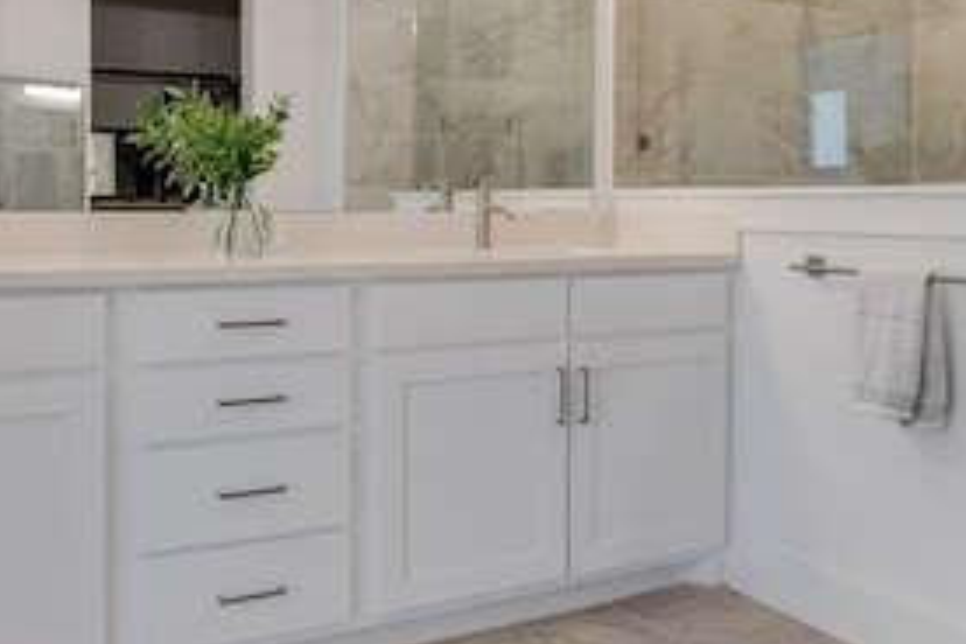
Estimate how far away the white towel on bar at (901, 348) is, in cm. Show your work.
Endpoints: (902, 270), (902, 425)
Physical size ~ 30.8 cm
Size in pixels = 425 - 270 = 155 px
Focal length ~ 1050 px
Depth = focal length * physical size / size in pixels = 1050 * 30.8 / 155 = 208.6 cm
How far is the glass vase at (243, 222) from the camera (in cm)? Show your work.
Endpoints: (250, 184), (249, 258)
Physical size ~ 17.0 cm
Size in pixels = sqrt((250 - 249)**2 + (258 - 184)**2) = 74 px
Depth = focal length * physical size / size in pixels = 1050 * 17.0 / 74 = 241.2 cm
